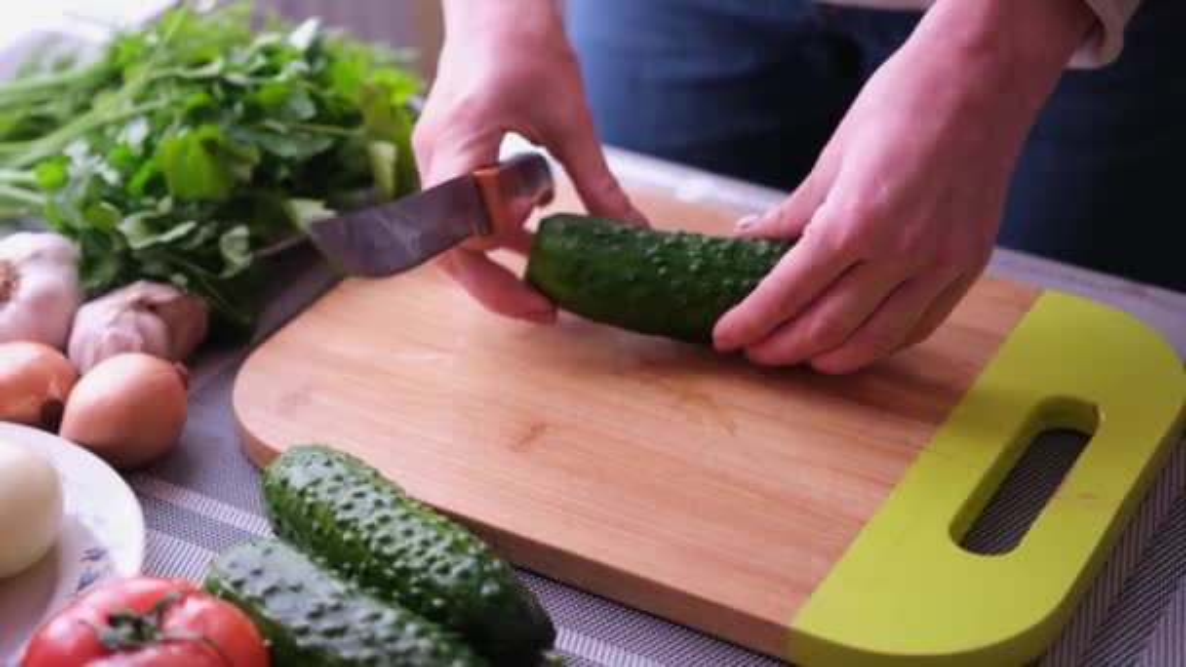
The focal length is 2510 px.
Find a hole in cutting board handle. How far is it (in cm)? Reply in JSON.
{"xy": [1027, 476], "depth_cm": 89.7}
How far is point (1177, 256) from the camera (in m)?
1.064
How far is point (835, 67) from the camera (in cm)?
109.5
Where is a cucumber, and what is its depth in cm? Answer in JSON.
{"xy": [646, 274], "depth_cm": 93.1}
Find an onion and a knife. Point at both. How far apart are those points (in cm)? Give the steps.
Onion: at (127, 408), depth ~ 87.2 cm
Knife: at (434, 219), depth ~ 91.7 cm
Difference across the image ~ 12.4 cm
Depth difference = 91.7 - 87.2 = 4.5 cm
Distance = sqrt(difference across the image**2 + depth difference**2) = sqrt(12.4**2 + 4.5**2) = 13.2 cm
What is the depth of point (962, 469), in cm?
87.5
